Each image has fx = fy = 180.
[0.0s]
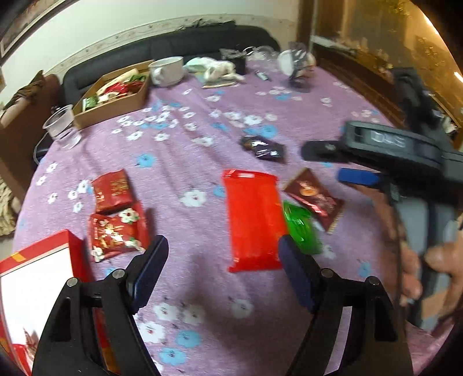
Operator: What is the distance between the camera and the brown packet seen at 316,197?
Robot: 17.5 centimeters
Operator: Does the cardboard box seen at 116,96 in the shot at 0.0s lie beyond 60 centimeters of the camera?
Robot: Nope
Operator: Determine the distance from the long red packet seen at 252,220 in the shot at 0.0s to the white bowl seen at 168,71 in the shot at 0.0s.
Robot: 37.9 centimeters
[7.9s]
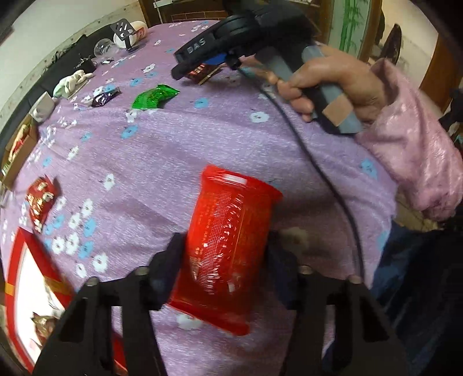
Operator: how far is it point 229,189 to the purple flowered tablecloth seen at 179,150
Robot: 8.4 centimeters
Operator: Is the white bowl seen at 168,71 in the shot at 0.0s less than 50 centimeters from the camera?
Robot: Yep
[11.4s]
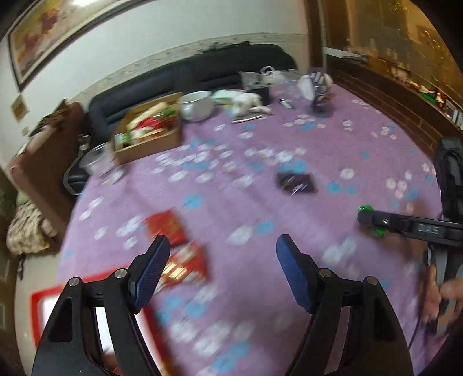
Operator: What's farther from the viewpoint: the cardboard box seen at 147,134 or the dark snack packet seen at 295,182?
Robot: The cardboard box
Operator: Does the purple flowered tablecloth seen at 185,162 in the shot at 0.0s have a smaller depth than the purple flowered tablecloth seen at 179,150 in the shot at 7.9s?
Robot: Nope
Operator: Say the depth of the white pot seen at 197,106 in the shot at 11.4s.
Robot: 40.0 centimeters
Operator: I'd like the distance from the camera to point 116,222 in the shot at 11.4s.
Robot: 26.0 centimeters
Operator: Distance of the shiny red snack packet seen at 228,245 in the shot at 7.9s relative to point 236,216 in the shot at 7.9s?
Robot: 1.6 centimeters
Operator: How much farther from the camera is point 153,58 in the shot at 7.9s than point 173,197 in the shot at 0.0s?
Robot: 9.9 centimeters
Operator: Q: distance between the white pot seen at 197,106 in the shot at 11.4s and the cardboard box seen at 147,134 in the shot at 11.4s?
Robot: 14.1 centimeters
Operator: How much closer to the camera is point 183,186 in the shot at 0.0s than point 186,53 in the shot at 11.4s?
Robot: 97.7 centimeters
